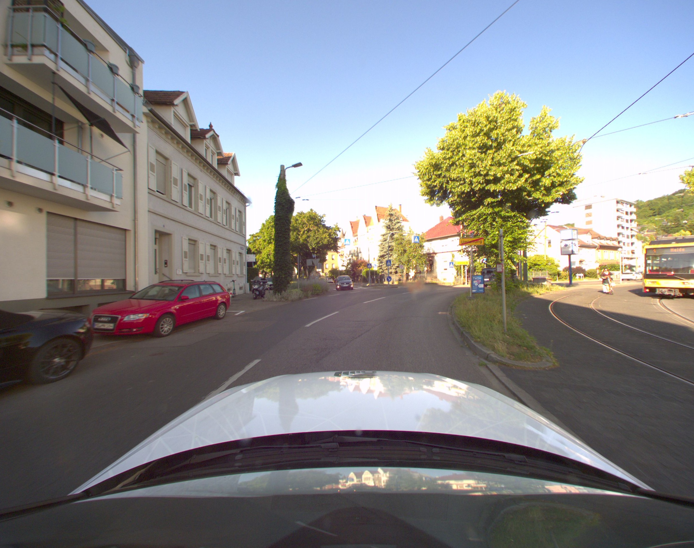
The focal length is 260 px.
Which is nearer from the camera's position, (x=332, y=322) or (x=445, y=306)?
(x=332, y=322)

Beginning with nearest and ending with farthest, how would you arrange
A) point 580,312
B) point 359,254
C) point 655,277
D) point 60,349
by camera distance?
point 60,349
point 580,312
point 655,277
point 359,254

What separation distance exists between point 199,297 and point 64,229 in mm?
4289

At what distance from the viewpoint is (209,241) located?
16670 millimetres

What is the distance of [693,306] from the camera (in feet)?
35.4

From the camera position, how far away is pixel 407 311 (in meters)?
9.70

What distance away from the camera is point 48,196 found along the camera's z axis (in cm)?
705

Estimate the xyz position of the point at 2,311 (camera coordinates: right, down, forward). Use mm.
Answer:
(-4912, 545, 3650)

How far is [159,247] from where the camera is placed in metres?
12.7

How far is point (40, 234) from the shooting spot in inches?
277

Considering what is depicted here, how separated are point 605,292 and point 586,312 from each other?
13.6 metres

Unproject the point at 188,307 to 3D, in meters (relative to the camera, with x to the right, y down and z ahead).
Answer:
(-5.08, 1.07, 8.05)

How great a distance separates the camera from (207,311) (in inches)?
356

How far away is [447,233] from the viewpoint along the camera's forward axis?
1588 inches

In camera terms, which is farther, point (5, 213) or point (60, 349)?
point (5, 213)

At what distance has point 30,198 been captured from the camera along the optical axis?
22.4 feet

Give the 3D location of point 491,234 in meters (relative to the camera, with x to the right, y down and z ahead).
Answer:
(7.74, -2.06, 14.41)

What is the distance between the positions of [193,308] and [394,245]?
34.7 metres

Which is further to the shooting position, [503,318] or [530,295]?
[530,295]

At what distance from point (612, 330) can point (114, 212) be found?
52.2ft

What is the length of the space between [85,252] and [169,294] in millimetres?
3631

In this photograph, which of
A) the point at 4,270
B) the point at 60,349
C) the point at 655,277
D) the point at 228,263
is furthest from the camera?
the point at 228,263

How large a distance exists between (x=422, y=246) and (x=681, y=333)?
32.5 metres
